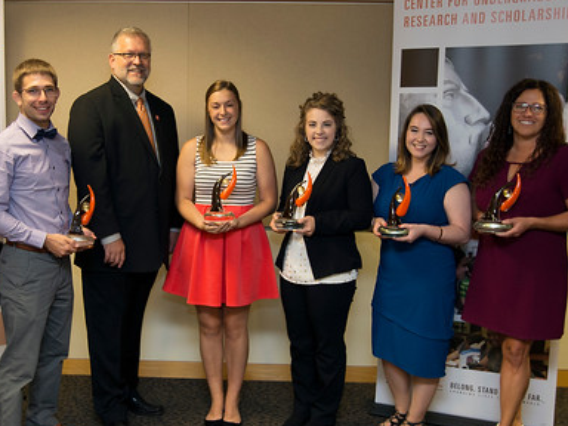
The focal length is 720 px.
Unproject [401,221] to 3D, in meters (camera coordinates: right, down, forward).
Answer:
(0.56, 0.04, 3.53)

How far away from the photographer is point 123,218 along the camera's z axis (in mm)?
3305

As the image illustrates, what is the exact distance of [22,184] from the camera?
2.99m

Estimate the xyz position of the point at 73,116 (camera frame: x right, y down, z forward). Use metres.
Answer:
(-0.97, -0.44, 3.24)

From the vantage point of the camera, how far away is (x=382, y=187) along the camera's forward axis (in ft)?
11.9

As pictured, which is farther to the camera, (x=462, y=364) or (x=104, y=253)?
(x=462, y=364)

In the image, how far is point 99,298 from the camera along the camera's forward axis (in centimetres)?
334

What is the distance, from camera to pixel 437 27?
3829 millimetres

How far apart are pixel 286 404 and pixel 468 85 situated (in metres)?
2.02

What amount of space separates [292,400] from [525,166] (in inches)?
75.1

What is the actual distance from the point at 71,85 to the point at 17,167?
5.14 ft

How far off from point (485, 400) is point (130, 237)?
6.76 ft

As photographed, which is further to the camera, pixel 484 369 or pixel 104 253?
pixel 484 369

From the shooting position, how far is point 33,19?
4353 mm

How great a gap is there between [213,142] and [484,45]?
4.74 ft

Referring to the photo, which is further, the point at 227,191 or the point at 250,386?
the point at 250,386

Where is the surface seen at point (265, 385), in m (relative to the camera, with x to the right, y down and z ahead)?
(-0.12, 1.09, 4.52)

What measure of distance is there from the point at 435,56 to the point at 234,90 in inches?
43.3

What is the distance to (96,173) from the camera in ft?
10.5

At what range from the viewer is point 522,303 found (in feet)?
10.7

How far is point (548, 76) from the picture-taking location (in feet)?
12.1
